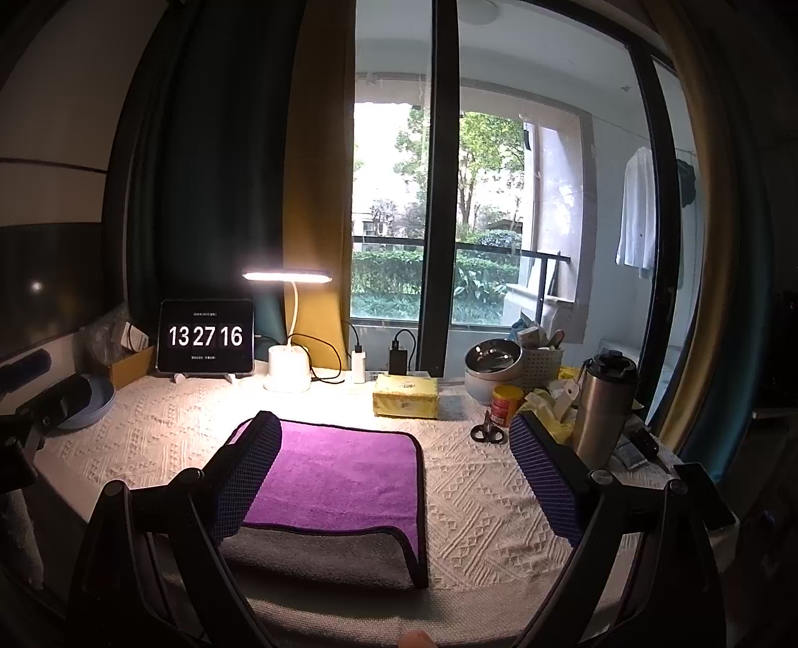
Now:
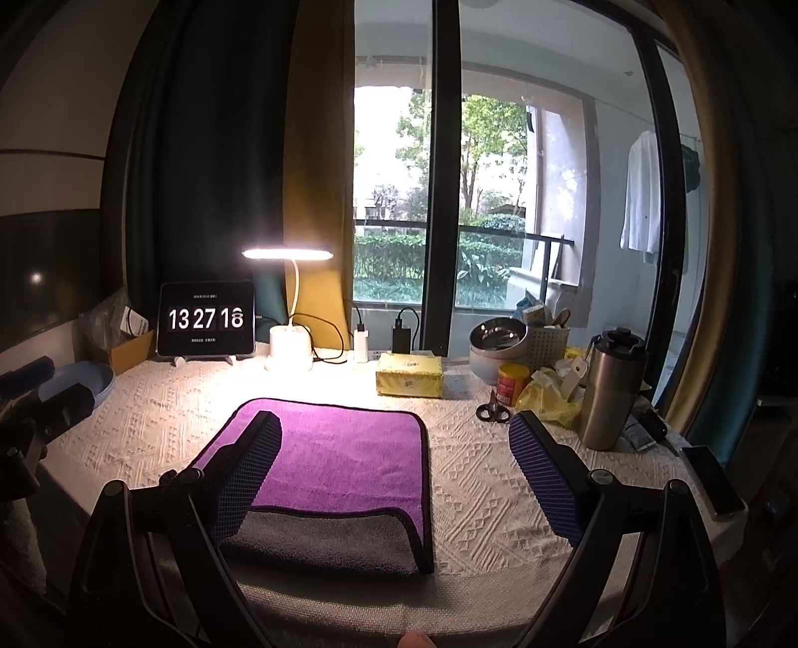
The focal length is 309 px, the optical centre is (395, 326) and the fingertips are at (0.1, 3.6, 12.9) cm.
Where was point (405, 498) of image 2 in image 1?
[401, 517]
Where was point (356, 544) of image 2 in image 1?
[354, 560]
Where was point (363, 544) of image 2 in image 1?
[361, 560]
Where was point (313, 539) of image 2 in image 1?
[313, 555]
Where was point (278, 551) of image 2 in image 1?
[280, 567]
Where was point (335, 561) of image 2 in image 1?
[334, 576]
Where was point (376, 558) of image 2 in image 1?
[374, 573]
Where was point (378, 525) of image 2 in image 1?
[375, 543]
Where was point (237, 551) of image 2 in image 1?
[241, 566]
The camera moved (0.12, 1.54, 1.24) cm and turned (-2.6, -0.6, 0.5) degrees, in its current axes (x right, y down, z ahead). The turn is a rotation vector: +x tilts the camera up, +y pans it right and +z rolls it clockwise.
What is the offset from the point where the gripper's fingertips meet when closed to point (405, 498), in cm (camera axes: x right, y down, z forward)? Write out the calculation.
Match in image 1: (401, 517)
Lens distortion: too large to triangulate
Depth: about 30.1 cm
Right of the camera: about 1.1 cm
Down from the camera: about 19.0 cm
Offset = (right, down, depth) - fingertips = (1.1, 19.0, 30.1) - (0.1, 3.6, 12.9) = (1.0, 15.4, 17.2) cm
Would the fingertips close on that exact spot? no
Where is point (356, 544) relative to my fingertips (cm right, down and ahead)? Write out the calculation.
Match in image 1: (354, 560)
Lens distortion: too large to triangulate
Depth: about 22.7 cm
Right of the camera: about -3.5 cm
Down from the camera: about 19.8 cm
Offset = (right, down, depth) - fingertips = (-3.5, 19.8, 22.7) - (0.1, 3.6, 12.9) = (-3.6, 16.2, 9.8) cm
Would the fingertips close on that exact spot? no
